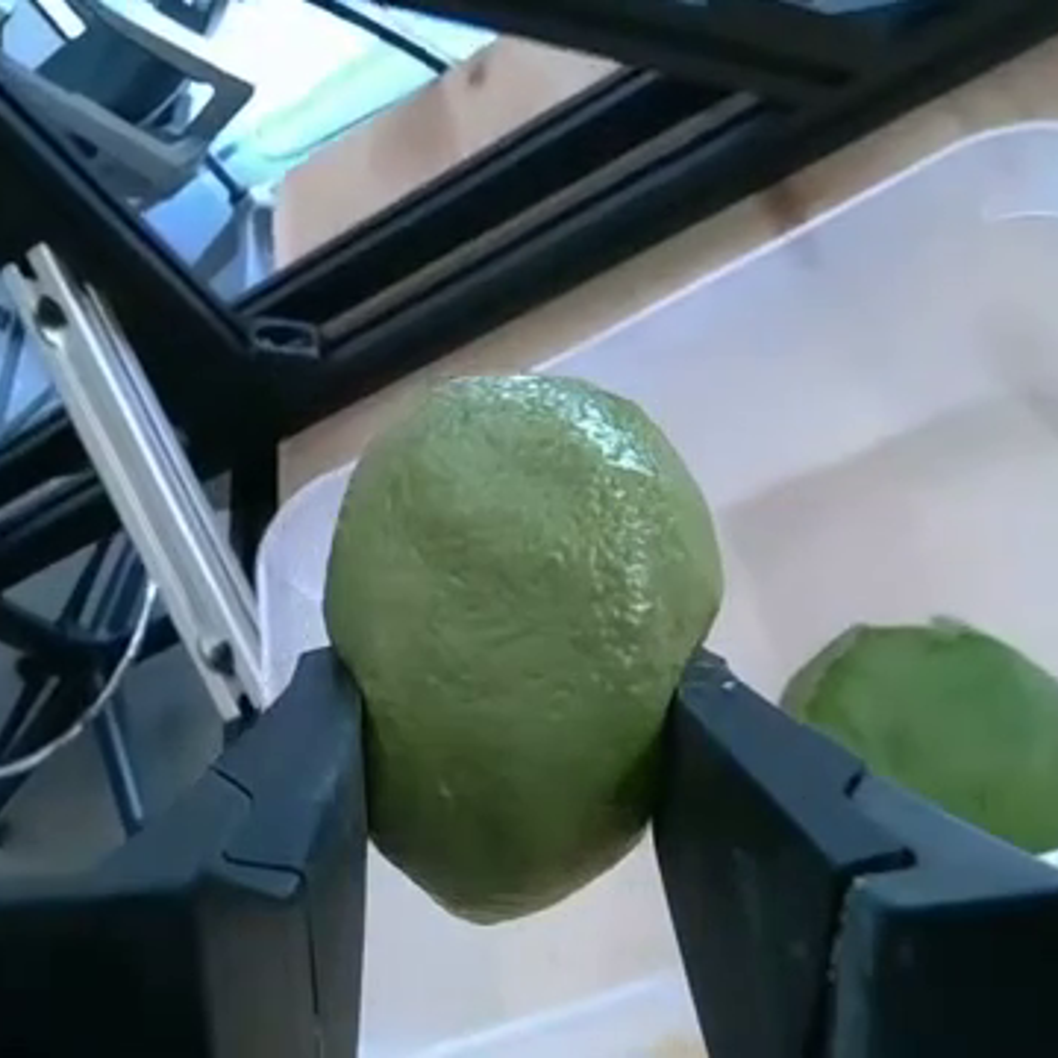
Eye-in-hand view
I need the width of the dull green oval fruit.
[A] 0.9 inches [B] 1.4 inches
B

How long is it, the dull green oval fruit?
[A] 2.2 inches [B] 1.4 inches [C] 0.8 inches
A

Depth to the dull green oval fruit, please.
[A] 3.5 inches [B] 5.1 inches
A

